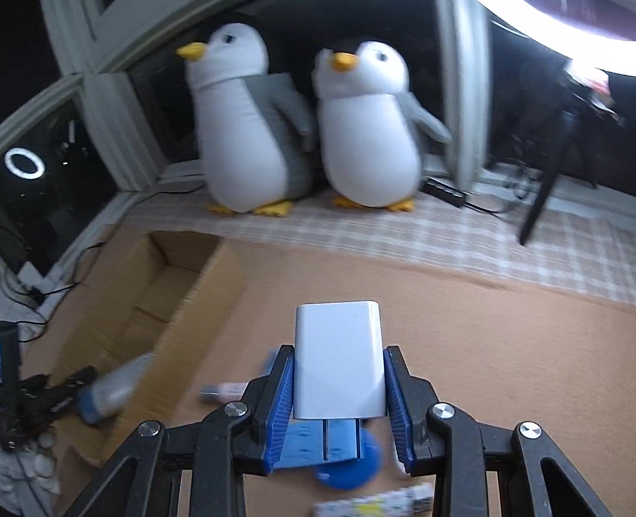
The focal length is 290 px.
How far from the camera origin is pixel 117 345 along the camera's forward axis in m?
0.31

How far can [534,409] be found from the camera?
0.16 m

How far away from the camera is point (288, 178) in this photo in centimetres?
38.8

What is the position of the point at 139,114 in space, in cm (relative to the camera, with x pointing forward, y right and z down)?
(55.5, -43.2, -35.2)

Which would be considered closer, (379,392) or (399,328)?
(379,392)

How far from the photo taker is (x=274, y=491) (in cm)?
17.4

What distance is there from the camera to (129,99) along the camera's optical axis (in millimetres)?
517

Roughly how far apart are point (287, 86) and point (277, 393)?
1.213ft

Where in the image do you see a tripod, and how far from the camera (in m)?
(548, 175), 0.231 m

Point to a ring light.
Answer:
(600, 27)

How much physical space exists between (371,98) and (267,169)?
0.538 feet

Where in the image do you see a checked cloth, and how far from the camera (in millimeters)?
[433, 237], 319 millimeters

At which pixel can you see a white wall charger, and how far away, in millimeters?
[338, 362], 101 millimeters

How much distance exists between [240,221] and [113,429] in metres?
0.33

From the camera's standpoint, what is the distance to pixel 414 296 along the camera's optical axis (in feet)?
0.88

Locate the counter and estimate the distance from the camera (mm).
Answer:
[553, 352], 188 mm

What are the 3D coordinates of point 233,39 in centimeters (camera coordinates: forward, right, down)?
(28.2, -10.9, -27.2)

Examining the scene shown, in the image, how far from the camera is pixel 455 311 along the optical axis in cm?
24.6

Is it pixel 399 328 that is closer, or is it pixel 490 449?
pixel 490 449

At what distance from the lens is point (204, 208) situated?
495 mm

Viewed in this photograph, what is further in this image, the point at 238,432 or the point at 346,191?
the point at 346,191

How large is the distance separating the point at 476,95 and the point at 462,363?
295 millimetres
